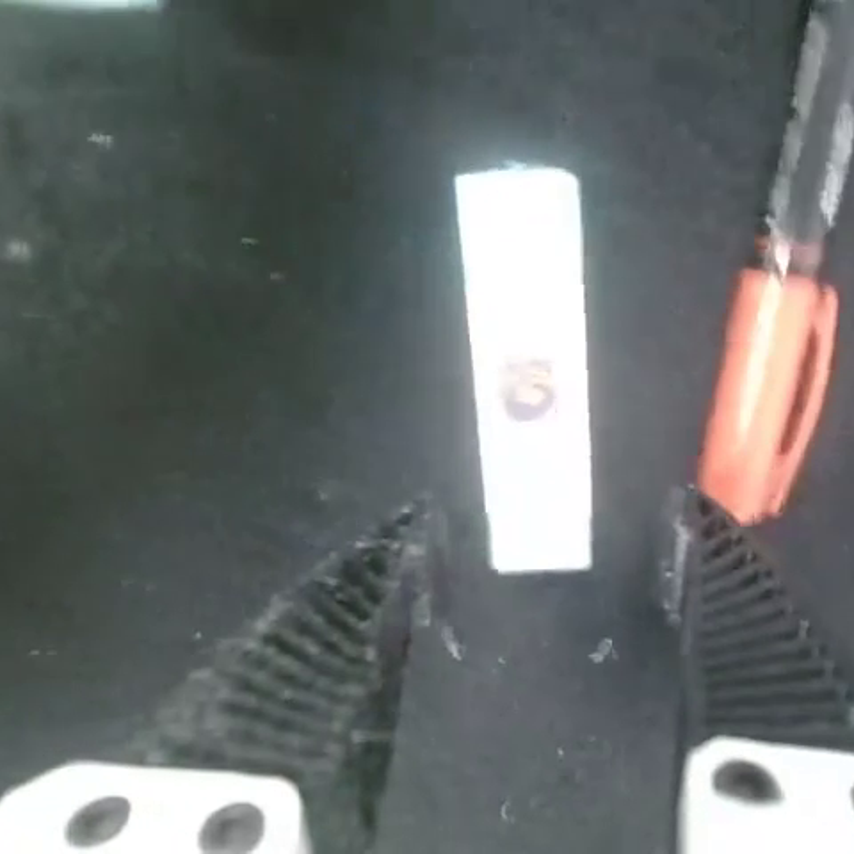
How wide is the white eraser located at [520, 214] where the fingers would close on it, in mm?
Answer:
19 millimeters
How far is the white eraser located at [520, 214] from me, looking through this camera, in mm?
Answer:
126 millimeters
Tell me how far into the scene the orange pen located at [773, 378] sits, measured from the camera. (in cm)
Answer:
13.5 centimeters
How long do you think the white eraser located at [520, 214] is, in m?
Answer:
0.068 meters
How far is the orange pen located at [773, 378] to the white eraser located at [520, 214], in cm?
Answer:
5.0 centimeters
